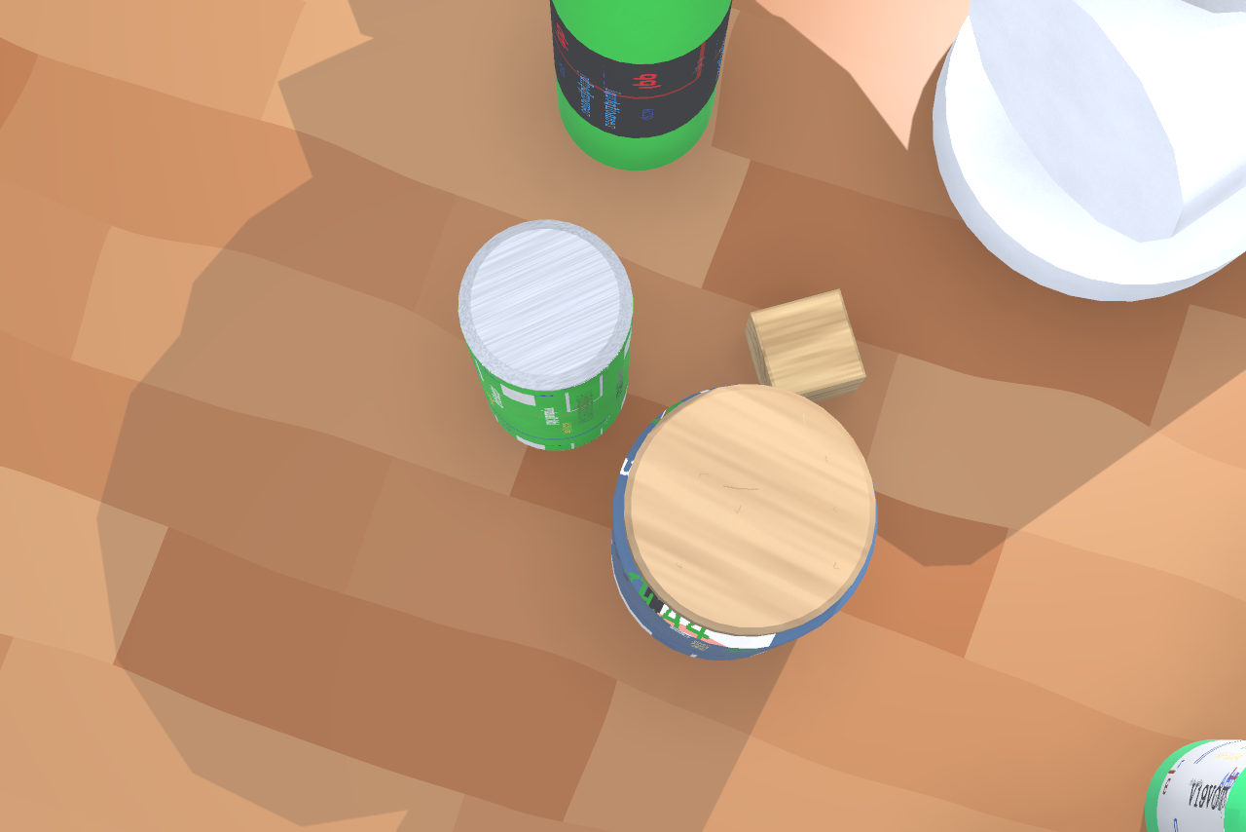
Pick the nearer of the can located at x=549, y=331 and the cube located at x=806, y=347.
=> That would be the can.
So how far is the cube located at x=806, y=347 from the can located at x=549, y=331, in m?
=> Somewhere around 0.14 m.
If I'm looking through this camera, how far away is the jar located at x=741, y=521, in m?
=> I'd estimate 0.53 m.
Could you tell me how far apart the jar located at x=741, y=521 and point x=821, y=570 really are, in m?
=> They're about 0.03 m apart.
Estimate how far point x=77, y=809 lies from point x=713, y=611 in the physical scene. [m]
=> Around 0.27 m, point to point.
